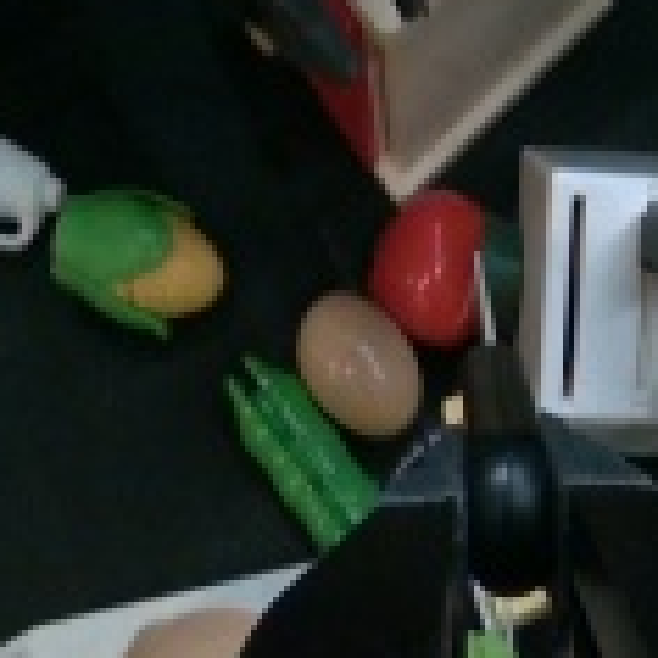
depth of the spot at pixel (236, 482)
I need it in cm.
~42.8cm

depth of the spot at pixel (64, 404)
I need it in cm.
~45.0cm

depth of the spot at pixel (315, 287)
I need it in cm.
~45.5cm

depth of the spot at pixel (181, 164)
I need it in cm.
~48.6cm

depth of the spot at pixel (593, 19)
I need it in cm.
~47.8cm

